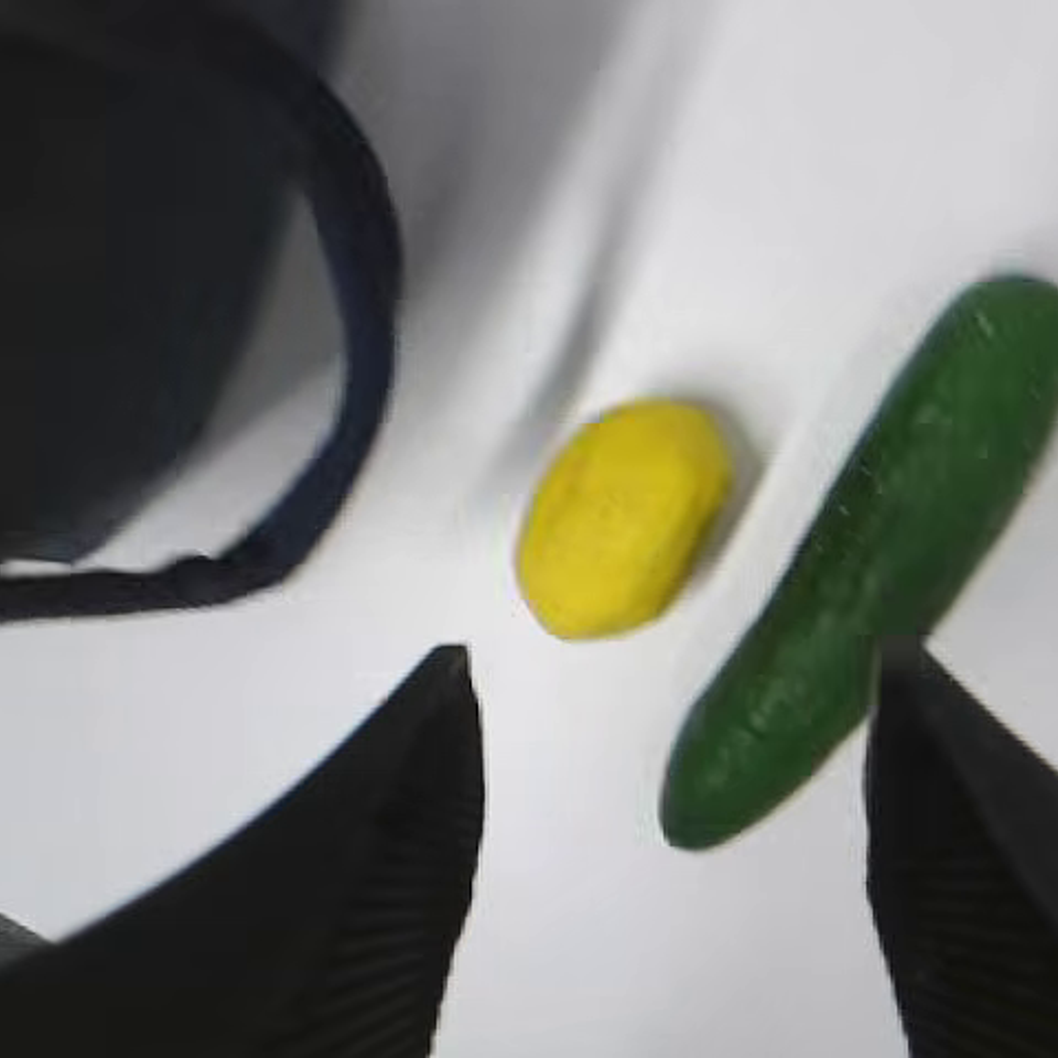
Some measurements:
Prompt: Depth of the lemon from the viewer? No need to be exact. Say it as you would aloud.
Response: Two hundred sixty-five millimetres

Prompt: How far does the lemon extend at its longest? No need to be exact. Say it as you would aloud.
Response: Sixty-eight millimetres

Prompt: Would a ruler show the lemon as wider than 80 millimetres? (Y/N)
Response: N

